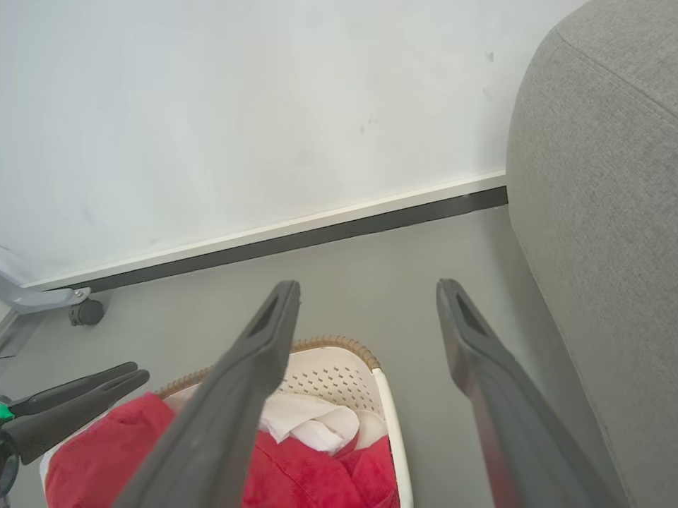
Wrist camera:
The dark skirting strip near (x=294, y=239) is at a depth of 0.690 m.
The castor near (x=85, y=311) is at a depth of 0.777 m.
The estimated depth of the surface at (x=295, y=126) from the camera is 0.548 m.
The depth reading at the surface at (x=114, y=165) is 0.637 m.
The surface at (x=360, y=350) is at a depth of 0.336 m.
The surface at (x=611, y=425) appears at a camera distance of 0.211 m.
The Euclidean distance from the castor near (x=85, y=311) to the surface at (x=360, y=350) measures 0.709 m.
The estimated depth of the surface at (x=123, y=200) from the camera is 0.686 m.
